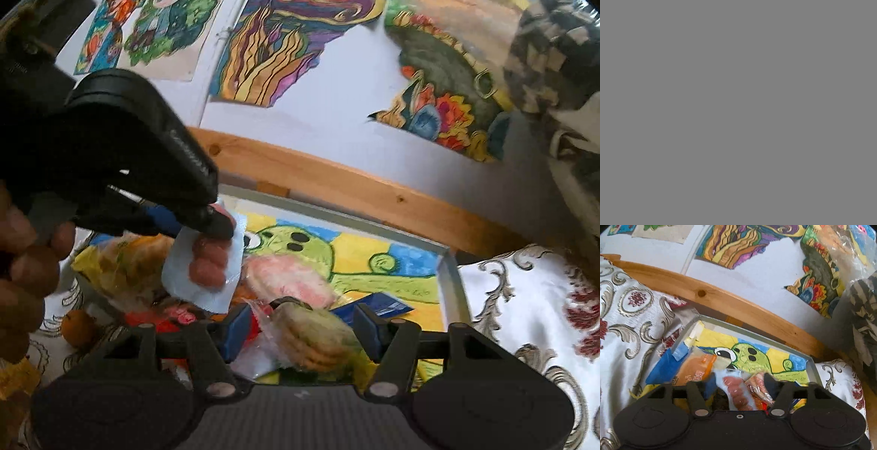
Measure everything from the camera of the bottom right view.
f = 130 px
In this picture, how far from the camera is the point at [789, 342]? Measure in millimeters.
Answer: 371
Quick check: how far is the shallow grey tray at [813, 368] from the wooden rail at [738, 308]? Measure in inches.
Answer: 10.7
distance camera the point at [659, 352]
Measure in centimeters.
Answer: 20.7
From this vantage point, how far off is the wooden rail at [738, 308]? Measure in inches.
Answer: 12.7
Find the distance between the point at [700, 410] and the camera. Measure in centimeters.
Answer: 6.1
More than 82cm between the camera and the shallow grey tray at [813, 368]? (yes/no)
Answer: no
